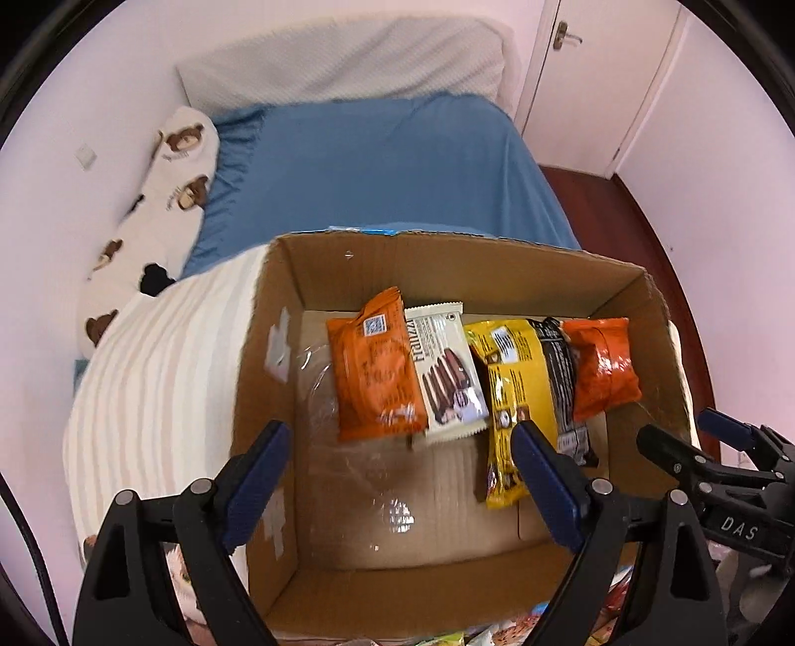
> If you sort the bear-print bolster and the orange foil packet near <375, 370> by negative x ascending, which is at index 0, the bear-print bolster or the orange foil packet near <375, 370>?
the orange foil packet
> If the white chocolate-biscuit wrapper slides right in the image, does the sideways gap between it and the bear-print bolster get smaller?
no
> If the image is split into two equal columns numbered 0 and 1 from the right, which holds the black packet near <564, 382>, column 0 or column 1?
column 0
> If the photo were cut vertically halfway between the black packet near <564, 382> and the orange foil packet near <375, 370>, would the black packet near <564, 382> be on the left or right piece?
right
